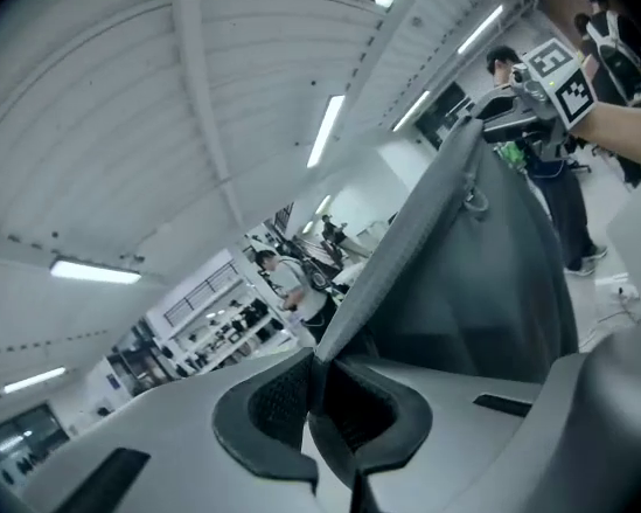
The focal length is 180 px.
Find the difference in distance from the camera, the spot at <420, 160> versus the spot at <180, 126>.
Around 2.96 m deeper.
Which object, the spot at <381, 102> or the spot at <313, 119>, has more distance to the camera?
The farther one is the spot at <381, 102>.
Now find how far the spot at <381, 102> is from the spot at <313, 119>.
About 1.69 m.
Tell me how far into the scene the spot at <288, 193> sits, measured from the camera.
3.80 m.
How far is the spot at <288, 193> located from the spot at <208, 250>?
Around 2.11 m, point to point.
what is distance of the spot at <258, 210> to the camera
That's 3.55 m.
